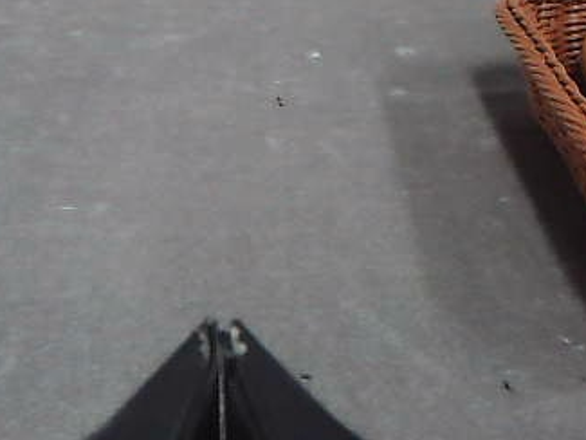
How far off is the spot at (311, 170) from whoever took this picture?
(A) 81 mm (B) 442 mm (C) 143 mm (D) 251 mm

B

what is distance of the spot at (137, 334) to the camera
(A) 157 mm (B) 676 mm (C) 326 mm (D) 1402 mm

C

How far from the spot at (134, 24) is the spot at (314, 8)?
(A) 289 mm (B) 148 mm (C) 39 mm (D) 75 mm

B

